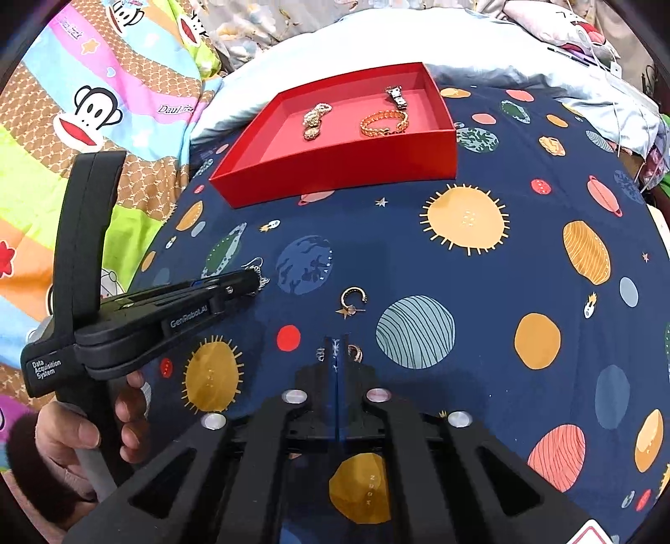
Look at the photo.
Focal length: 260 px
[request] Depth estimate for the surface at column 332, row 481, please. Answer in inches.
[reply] ~4.7 in
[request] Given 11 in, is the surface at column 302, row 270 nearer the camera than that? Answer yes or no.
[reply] yes
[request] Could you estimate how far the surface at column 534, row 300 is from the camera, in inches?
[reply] ~5.1 in
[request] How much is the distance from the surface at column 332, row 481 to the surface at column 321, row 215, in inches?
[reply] ~8.0 in
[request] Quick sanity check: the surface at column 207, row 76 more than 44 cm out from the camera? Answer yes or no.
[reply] yes
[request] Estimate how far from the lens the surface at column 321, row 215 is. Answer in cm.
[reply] ~22.1 cm
